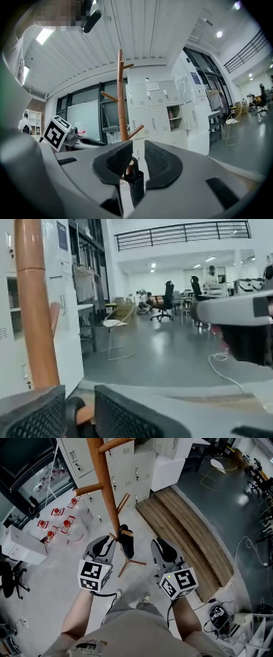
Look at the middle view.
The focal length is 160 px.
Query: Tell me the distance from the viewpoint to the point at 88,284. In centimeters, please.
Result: approximately 276.5 centimeters
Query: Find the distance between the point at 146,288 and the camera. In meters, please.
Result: approximately 5.936 meters
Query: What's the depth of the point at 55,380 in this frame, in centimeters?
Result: approximately 15.6 centimeters
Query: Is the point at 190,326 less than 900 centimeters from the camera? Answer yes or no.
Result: yes
